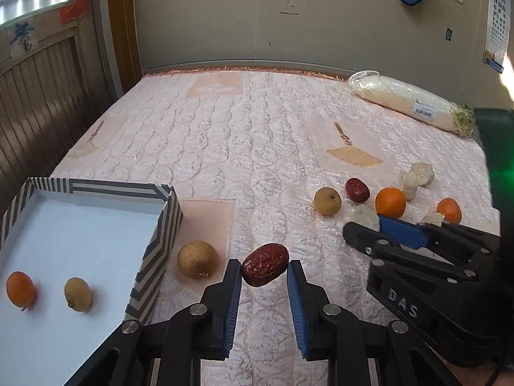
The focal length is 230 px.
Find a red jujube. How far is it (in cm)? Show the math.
Pixel: (265, 269)
Endpoints: (255, 249), (275, 279)
Size in pixels = √((275 - 255)² + (279 - 249)²) = 36 px
Physical size ≈ 1.9 cm
Depth = focal length · physical size / size in pixels = 230 · 1.9 / 36 = 12.1 cm
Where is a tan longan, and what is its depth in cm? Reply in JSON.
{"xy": [77, 293], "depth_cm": 11.4}
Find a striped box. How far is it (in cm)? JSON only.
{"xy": [162, 227], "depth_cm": 14.4}
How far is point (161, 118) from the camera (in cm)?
30.5
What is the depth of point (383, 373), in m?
0.055
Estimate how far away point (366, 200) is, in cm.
21.4
